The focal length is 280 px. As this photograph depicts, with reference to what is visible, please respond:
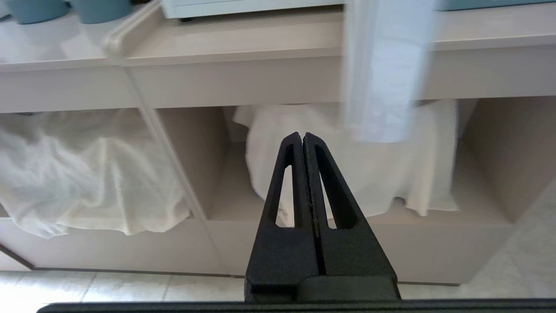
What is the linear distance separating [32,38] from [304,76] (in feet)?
1.893

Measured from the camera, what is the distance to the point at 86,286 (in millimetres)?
1126

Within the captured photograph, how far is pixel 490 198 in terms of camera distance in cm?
77.8

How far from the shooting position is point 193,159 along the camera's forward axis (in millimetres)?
727

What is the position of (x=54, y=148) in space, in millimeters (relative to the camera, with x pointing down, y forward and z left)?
(-20, 808, 648)

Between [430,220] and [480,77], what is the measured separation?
1.439 ft

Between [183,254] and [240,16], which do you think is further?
[183,254]

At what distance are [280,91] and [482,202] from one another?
2.223ft

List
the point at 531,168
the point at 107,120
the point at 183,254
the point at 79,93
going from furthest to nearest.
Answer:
the point at 183,254
the point at 107,120
the point at 531,168
the point at 79,93

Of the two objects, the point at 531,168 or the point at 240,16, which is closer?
the point at 240,16

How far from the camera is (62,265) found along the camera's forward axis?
3.739 feet

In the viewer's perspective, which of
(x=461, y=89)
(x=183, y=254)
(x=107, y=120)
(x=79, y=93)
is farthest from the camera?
(x=183, y=254)

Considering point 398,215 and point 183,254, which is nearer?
point 398,215

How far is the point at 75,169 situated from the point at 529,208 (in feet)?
3.997

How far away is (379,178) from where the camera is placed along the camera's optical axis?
2.367 ft

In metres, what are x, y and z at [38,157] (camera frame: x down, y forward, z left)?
(0.006, 0.835, 0.716)

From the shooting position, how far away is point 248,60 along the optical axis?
1.476ft

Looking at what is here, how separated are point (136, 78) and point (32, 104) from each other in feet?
0.812

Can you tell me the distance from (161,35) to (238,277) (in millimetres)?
891

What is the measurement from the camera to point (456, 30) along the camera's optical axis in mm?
428

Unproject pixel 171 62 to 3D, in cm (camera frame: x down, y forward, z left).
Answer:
(-15.4, 46.3, 17.6)

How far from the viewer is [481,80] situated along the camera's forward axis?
1.467 feet

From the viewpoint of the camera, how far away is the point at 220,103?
0.524 m
